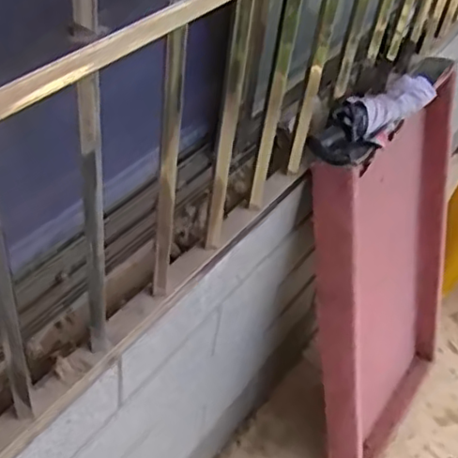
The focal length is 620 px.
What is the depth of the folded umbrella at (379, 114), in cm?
107.4
